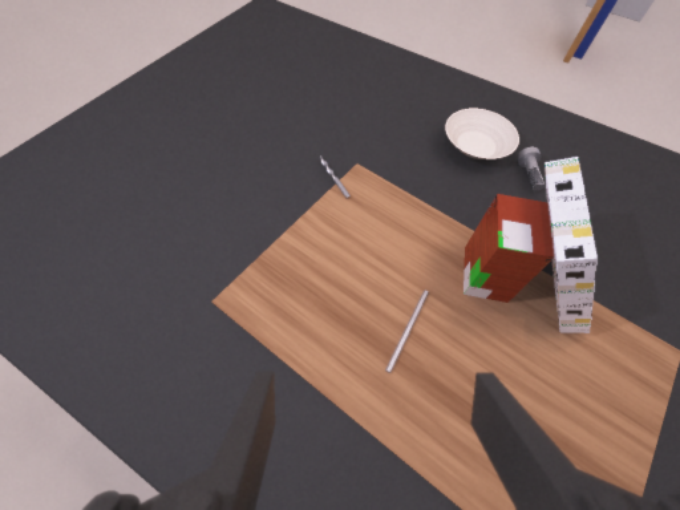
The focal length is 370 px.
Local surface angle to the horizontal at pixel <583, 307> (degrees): 90
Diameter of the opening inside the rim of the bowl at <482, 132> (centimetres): 7.7
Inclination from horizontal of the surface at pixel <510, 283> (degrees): 90
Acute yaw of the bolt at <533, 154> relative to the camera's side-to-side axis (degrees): 88
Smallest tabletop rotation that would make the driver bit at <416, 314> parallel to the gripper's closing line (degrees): 61
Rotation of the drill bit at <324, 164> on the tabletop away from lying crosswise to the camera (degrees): 62
